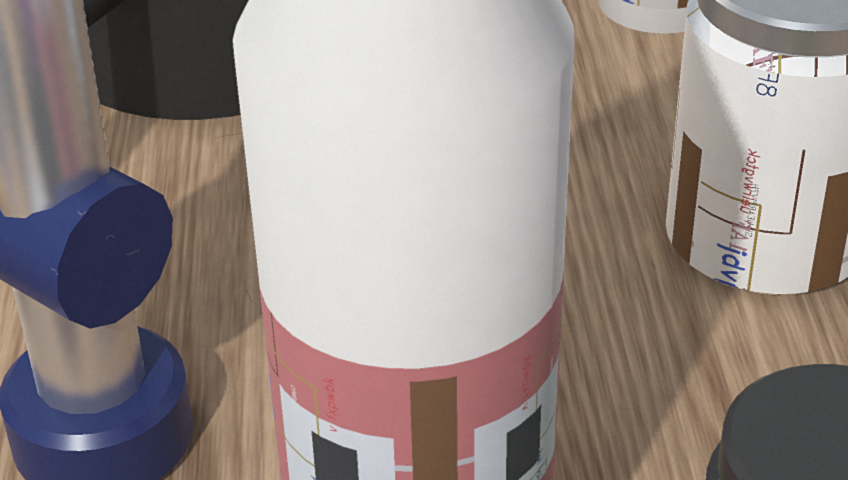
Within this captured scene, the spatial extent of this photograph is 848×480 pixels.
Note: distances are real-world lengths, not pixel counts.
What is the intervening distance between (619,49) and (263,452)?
33.5 cm

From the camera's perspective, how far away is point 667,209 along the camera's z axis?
2.302 ft

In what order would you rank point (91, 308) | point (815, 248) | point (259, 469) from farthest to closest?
point (815, 248) → point (259, 469) → point (91, 308)

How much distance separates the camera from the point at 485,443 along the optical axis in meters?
0.45

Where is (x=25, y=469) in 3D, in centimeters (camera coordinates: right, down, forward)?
(-15.0, 8.6, 59.1)

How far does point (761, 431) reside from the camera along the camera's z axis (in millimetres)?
403

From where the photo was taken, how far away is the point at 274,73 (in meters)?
0.38

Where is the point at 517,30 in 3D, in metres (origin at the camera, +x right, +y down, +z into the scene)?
(0.023, -0.050, 0.379)

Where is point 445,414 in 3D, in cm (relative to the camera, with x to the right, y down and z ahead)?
(0.6, 4.8, 43.3)

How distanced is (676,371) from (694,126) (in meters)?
0.10

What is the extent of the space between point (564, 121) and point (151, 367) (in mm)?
251

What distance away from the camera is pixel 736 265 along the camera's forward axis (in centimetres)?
66.6

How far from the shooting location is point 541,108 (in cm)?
38.8

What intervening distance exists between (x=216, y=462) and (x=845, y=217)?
0.28m

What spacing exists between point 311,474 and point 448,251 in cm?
10.2

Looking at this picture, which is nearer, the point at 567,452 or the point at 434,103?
the point at 434,103

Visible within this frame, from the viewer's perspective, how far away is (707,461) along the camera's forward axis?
60.3cm

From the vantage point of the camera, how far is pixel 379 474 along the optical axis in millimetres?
448

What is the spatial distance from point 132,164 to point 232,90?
0.06m

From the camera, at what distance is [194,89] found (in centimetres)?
77.9

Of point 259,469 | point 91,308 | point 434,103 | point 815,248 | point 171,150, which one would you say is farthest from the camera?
point 171,150

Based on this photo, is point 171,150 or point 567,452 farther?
point 171,150
